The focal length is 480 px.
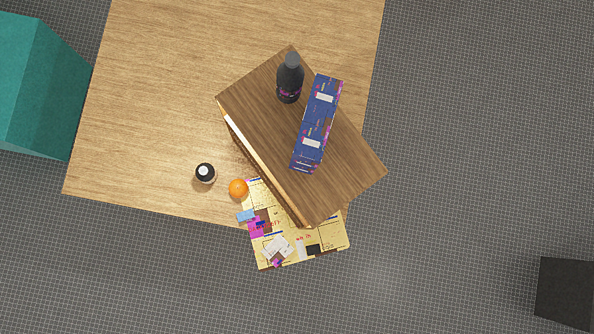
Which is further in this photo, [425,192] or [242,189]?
[425,192]

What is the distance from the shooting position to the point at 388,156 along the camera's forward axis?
2399mm

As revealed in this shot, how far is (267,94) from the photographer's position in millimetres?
1163

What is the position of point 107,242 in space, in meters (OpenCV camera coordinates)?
(-0.891, 0.358, 2.271)

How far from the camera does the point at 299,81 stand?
102.1 centimetres

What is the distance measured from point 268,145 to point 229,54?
73.8 cm

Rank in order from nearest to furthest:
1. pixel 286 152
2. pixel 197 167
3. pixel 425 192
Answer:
pixel 286 152
pixel 197 167
pixel 425 192

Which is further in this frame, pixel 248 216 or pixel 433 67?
pixel 433 67

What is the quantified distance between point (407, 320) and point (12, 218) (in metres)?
1.93

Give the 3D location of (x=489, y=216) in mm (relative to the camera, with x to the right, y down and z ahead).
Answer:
(954, 245, 2388)

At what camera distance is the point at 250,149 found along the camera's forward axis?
52.53 inches

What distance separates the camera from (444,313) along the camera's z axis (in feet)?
7.59

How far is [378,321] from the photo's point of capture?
229.3 centimetres

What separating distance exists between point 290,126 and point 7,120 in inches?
47.77

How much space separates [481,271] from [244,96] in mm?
1712

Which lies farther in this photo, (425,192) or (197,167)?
(425,192)

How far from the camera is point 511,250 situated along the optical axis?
2.37 meters

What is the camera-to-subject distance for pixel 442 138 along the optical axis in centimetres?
242.6

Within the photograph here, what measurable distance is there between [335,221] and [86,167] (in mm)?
890

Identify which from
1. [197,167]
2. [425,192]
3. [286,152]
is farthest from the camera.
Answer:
[425,192]

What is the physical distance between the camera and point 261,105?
3.802 ft

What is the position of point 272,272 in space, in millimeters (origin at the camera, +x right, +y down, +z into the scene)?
(-118, 503, 2295)

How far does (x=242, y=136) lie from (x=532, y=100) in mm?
1794
